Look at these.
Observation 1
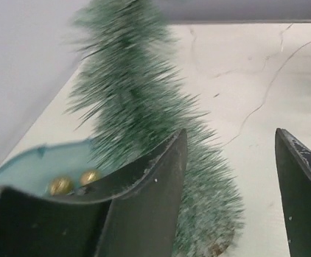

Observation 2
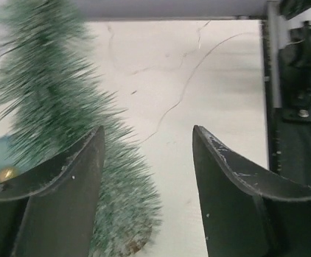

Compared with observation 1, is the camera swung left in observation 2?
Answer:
No
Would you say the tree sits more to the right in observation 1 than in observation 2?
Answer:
Yes
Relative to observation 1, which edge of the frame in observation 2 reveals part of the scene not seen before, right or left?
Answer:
Right
